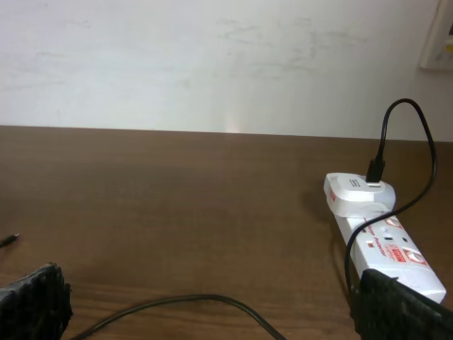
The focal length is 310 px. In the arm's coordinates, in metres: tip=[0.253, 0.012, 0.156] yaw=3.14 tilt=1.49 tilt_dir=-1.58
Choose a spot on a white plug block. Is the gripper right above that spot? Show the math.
White plug block: at (384, 251)
Going straight down, the gripper lands: below the picture
Gap right in the picture ~ 0.172 m
Gap up in the picture ~ 0.160 m
Picture right, in the arm's axes = (cos(yaw), sin(yaw)) = (cos(3.14), sin(3.14)) = (-1.000, 0.002)
Picture up, in the arm's axes = (-sin(yaw), cos(yaw)) = (-0.002, -1.000)
Move = gap right * picture right + gap up * picture up = 0.172 * (-1.000, 0.002) + 0.160 * (-0.002, -1.000) = (-0.172, -0.160) m
New position = tip + move = (0.253, 0.012) + (-0.172, -0.160) = (0.081, -0.148) m
Distance to move = sqrt((-0.172)**2 + (-0.160)**2) = 0.235 m
Lined up (within 0.02 m)? 0.235 >= 0.02, so no
